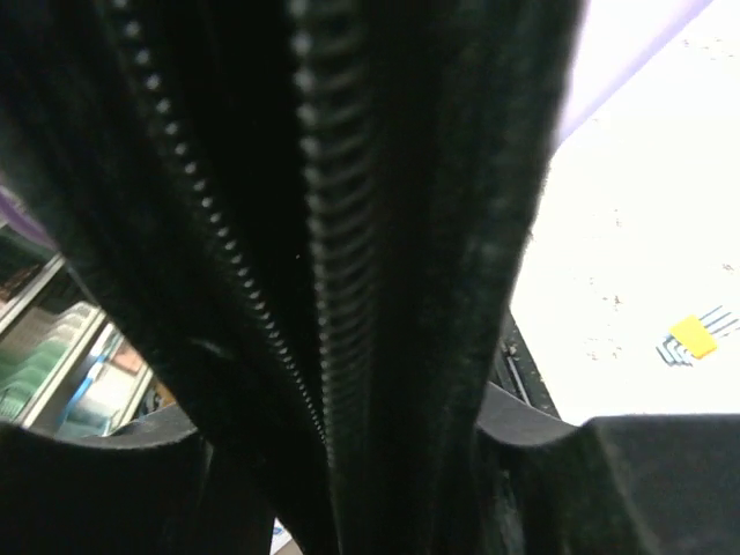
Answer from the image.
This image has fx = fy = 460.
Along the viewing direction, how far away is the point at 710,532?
29 mm
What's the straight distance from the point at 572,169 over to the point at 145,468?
629 mm
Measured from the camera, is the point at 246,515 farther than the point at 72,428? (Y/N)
N
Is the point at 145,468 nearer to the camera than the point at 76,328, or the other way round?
the point at 145,468
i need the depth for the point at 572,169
585 mm
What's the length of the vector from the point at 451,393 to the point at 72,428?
2280 mm
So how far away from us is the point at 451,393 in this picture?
59 mm
